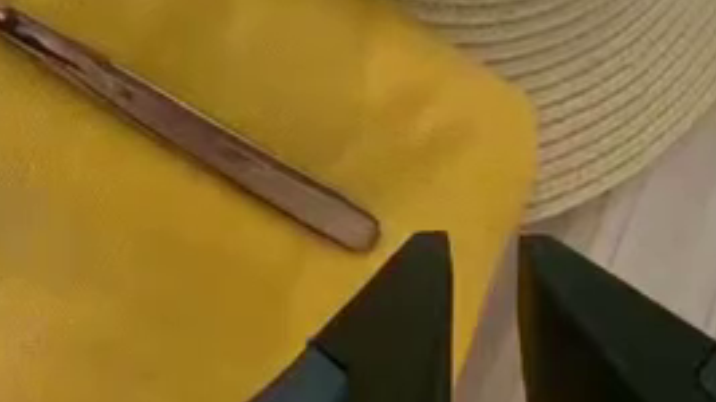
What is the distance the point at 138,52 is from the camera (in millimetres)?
164

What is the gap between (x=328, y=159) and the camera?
7.45 inches

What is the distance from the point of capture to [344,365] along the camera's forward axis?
7.1 centimetres

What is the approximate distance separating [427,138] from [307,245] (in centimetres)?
3.7

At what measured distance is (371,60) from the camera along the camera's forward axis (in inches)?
7.56

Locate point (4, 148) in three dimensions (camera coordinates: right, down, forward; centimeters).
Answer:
(-6.2, -1.0, 15.6)

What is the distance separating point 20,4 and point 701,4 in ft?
0.690

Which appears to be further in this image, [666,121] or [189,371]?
[666,121]

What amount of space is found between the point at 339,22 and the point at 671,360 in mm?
131

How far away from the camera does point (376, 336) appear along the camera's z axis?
0.250 ft

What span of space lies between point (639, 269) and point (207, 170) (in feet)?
0.492

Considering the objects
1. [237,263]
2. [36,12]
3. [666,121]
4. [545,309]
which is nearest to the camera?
[545,309]

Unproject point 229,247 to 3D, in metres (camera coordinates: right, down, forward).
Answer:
(-0.026, 0.009, 0.183)

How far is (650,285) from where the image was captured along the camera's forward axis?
272 mm

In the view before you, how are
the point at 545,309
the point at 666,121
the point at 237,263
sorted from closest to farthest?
the point at 545,309
the point at 237,263
the point at 666,121

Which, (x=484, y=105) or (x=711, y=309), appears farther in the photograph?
(x=711, y=309)

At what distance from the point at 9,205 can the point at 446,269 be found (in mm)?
96

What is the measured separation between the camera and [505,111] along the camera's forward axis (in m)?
0.214

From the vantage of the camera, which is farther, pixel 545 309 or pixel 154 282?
pixel 154 282

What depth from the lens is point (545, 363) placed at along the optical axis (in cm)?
9.1

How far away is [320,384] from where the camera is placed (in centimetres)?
6.8

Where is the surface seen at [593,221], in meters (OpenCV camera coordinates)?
(0.070, 0.006, 0.254)

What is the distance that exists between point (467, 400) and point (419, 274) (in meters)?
0.151
